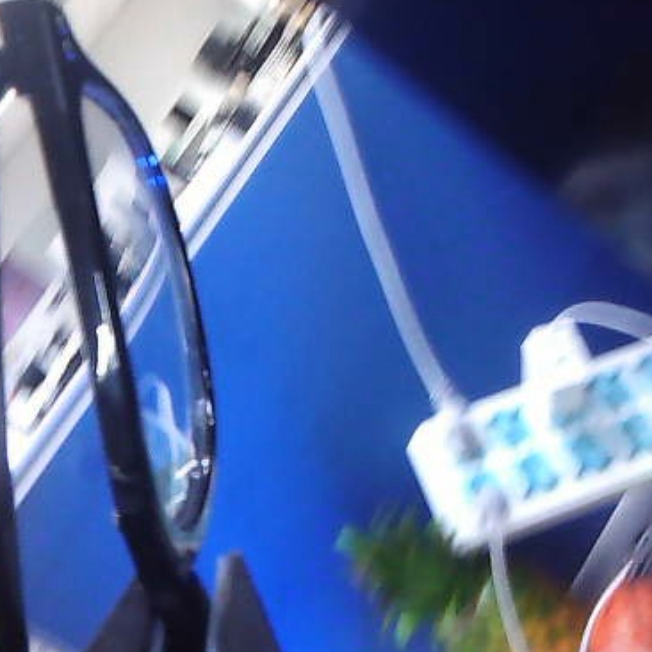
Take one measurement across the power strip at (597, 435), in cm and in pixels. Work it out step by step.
True span ≈ 10.3 cm
Edges: (573, 368), (619, 494)
Span in the image = sqrt((619 - 573)^2 + (494 - 368)^2) = 134 px
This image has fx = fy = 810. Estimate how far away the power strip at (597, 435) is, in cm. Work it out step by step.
Depth = focal length * true span / span in the image = 810 * 10.3 / 134 = 62.3 cm
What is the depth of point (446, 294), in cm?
68.9
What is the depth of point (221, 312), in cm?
64.7
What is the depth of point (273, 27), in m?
6.140
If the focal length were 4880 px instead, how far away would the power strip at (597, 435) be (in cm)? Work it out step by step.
Depth = focal length * true span / span in the image = 4880 * 10.3 / 134 = 375.1 cm
